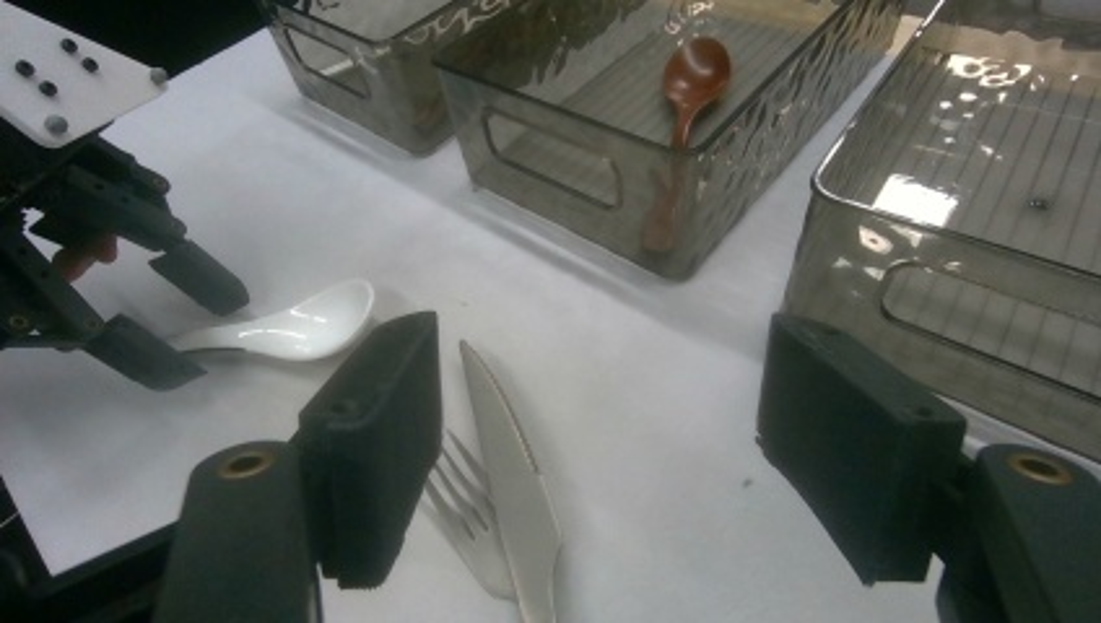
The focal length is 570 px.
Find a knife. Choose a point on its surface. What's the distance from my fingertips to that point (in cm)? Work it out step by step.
Where the fingertips would meet: at (594, 345), depth ≈ 11.2 cm
Knife: at (518, 486), depth ≈ 20.5 cm
Forward = object depth - fingertip depth = 20.5 - 11.2 = 9.3 cm
Right of the fingertips ≈ -2.0 cm
Down from the fingertips ≈ 5.7 cm
Straight-line distance = √(forward² + right² + down²) = √(9.3² + (-2.0)² + 5.7²) = 11.1 cm
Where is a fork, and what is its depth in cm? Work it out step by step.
Location: (460, 499)
Edges: (447, 448), (483, 589)
Span in the image = √((483 - 447)² + (589 - 448)²) = 146 px
Physical span ≈ 5.7 cm
Distance = focal length · physical span / span in the image = 570 · 5.7 / 146 = 22.3 cm
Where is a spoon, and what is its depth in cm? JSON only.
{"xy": [305, 333], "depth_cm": 27.4}
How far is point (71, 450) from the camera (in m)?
0.26
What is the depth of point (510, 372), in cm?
25.3
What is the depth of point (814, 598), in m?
0.18
